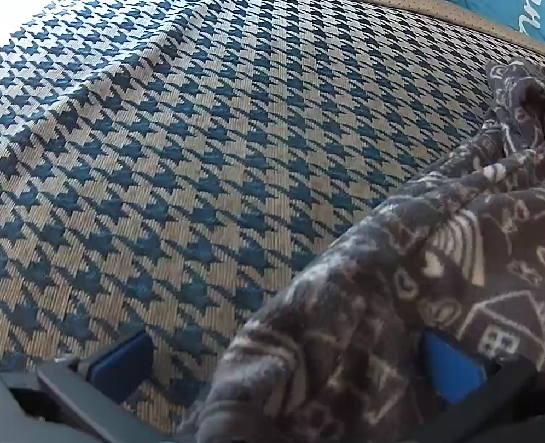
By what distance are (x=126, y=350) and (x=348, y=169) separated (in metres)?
0.169

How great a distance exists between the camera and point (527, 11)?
438 millimetres

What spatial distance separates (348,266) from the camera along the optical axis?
13.8cm

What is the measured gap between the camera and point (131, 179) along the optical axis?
0.677ft

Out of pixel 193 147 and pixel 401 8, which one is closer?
pixel 193 147

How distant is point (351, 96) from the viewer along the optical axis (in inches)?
11.29

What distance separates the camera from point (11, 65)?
0.255 meters

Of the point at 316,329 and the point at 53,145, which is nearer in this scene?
the point at 316,329

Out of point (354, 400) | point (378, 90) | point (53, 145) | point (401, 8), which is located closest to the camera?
point (354, 400)

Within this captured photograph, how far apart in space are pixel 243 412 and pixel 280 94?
0.218 metres

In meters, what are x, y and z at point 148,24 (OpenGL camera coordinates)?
(-0.107, 0.170, -0.311)

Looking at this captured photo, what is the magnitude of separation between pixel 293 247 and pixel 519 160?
0.145 metres

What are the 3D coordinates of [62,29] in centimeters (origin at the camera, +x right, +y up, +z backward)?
(-18.2, 16.8, -29.2)

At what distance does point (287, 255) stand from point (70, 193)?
0.379ft

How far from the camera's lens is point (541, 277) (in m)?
0.158

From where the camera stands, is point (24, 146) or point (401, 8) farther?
point (401, 8)

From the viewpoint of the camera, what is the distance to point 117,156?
0.216 meters

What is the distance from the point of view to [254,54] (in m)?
0.301

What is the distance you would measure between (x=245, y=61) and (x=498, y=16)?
0.395m

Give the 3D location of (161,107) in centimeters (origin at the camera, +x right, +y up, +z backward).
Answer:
(-7.1, 7.3, -24.8)

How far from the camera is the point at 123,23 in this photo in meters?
0.306

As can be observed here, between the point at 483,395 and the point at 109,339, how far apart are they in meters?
0.135

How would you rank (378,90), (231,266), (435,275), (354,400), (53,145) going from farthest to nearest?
(378,90), (53,145), (231,266), (435,275), (354,400)
